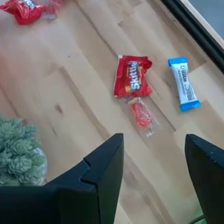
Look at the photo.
The approach-axis offset between the TCP and the small red sweet @ (142,115) is 22.8 centimeters.
Along the tool axis, the blue bar @ (183,92) sits beyond the tool tip by 23.4 centimeters.
The distance from the fingertips to the red packet @ (131,76) is 25.3 centimeters.
The left-right offset of the small red sweet @ (142,115) with respect to the end effector is 0.9 centimeters to the left.
